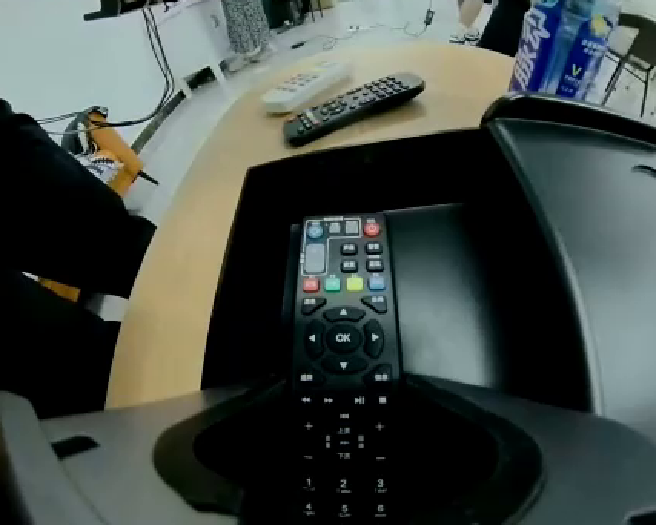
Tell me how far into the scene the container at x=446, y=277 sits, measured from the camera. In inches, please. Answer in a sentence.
Seen from the camera, the container at x=446, y=277 lies at a depth of 4.6 inches.
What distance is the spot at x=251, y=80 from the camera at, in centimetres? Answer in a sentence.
The estimated depth of the spot at x=251, y=80 from the camera is 152.8 centimetres.
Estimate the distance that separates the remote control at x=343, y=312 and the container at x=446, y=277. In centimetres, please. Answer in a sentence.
The estimated distance from the container at x=446, y=277 to the remote control at x=343, y=312 is 6.2 centimetres.
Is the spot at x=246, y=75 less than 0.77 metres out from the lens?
no
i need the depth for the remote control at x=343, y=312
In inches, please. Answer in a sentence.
The estimated depth of the remote control at x=343, y=312 from the camera is 3.9 inches.
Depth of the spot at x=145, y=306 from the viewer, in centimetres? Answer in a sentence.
Measured from the camera, the spot at x=145, y=306 is 17.2 centimetres away.
